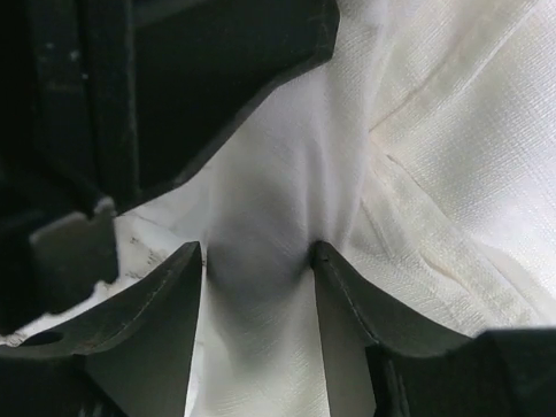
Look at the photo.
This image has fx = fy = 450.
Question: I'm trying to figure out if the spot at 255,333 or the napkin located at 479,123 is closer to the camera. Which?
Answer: napkin located at 479,123

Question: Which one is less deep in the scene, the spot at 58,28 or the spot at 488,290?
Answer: spot at 58,28

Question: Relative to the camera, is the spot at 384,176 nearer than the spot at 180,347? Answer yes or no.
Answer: No.

